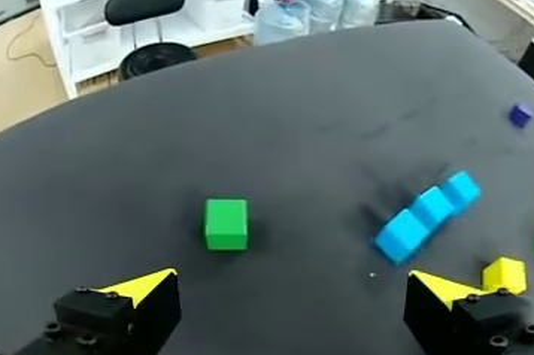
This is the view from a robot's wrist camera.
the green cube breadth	3.3 centimetres
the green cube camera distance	22.5 centimetres
